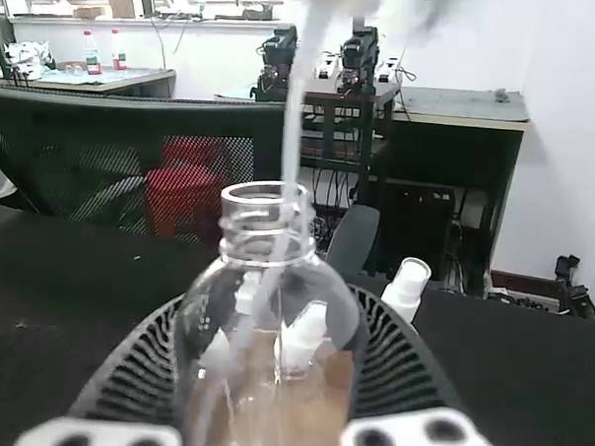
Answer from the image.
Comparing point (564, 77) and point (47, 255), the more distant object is point (564, 77).
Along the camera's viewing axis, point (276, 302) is 0.10 m out.
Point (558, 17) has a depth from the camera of 1.66 m.
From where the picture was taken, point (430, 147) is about 1.91 m away.
